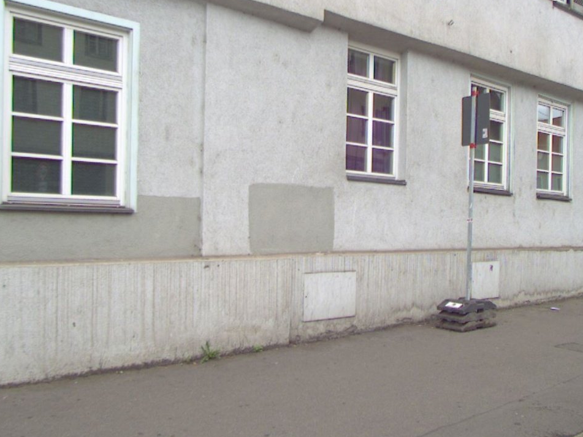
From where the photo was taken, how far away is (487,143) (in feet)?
30.7

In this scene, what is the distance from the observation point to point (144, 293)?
5509mm

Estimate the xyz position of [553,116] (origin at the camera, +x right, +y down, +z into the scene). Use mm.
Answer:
(4582, -1726, 10625)

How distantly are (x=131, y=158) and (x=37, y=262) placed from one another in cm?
123

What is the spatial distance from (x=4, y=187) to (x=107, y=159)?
93cm

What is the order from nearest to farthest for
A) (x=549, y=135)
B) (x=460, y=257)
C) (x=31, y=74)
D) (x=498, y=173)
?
(x=31, y=74) < (x=460, y=257) < (x=498, y=173) < (x=549, y=135)

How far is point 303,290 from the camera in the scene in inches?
264

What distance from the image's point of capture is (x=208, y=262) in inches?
233

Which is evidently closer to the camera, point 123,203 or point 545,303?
point 123,203

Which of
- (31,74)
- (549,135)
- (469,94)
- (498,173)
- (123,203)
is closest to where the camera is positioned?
(31,74)

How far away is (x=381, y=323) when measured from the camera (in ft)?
24.6

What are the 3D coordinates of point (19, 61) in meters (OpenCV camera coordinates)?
(-2.24, -1.24, 5.05)

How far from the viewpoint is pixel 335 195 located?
23.6 feet

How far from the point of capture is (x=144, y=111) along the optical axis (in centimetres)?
568

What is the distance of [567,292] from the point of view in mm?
10552

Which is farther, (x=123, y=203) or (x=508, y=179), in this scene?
(x=508, y=179)

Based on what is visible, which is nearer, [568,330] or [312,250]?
[312,250]

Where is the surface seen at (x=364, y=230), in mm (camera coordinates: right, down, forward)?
(896, 139, 7471)

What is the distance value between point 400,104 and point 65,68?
4.36 meters

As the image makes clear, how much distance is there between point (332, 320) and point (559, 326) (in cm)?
313

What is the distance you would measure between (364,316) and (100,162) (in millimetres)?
3559

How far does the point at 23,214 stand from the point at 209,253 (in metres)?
1.79

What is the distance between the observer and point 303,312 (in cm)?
672
